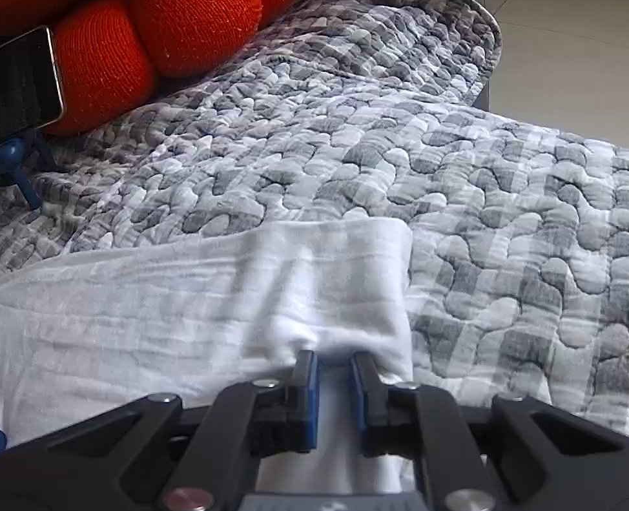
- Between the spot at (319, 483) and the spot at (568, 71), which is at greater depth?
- Of the spot at (319, 483) and the spot at (568, 71), the one with the larger depth is the spot at (568, 71).
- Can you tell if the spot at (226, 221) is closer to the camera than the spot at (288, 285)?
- no
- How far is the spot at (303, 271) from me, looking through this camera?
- The distance from the camera to the spot at (303, 271) is 7.7 inches.
